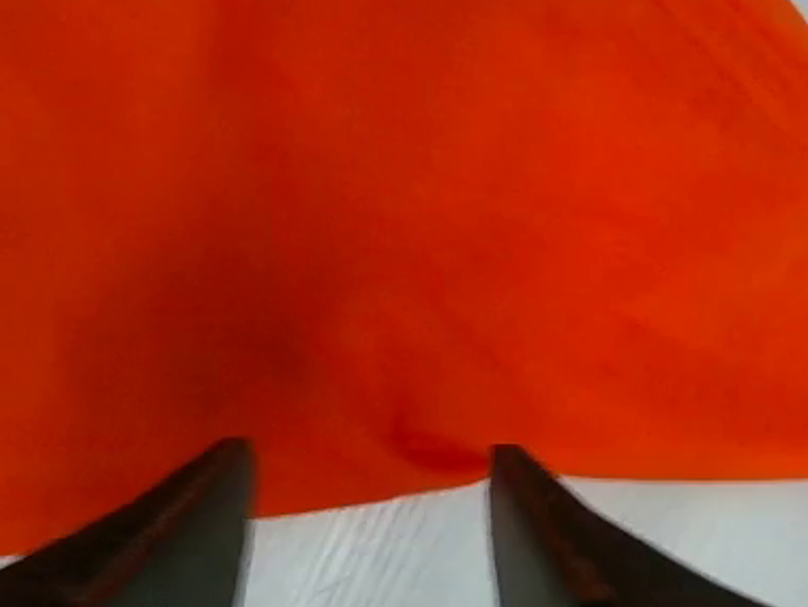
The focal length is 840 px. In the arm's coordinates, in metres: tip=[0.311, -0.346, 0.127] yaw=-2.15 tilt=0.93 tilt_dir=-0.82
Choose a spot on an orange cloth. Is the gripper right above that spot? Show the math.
Orange cloth: at (382, 157)
Going straight down, the gripper lands at: (284, 425)
Error right in the picture ≈ 0.024 m
Error up in the picture ≈ 0.074 m
Picture right, in the arm's axes = (cos(yaw), sin(yaw)) = (cos(-2.15), sin(-2.15)) = (-0.547, -0.837)
Picture up, in the arm's axes = (-sin(yaw), cos(yaw)) = (0.837, -0.547)
Move = error right × picture right + error up × picture up = 0.024 × (-0.547, -0.837) + 0.074 × (0.837, -0.547) = (0.049, -0.061) m
Target = tip + move = (0.311, -0.346) + (0.049, -0.061) = (0.360, -0.407) m
Distance to move = √(0.049² + (-0.061)²) = 0.078 m
Lined up (within 0.02 m)? 0.078 ≥ 0.02, so no
